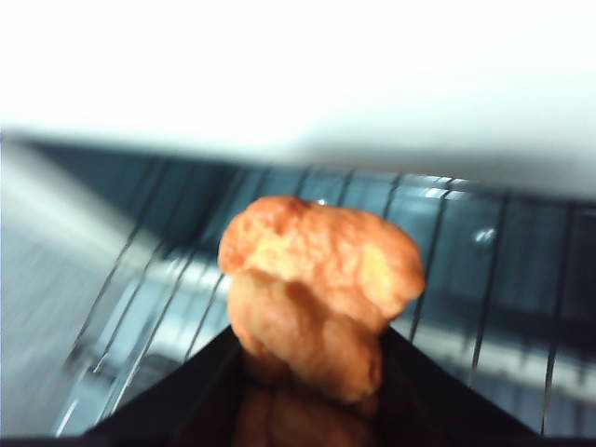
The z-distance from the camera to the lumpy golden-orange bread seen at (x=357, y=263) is 9.4cm.
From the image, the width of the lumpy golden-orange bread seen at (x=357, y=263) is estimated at 2.2cm.
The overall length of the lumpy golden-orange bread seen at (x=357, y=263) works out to 4.6cm.
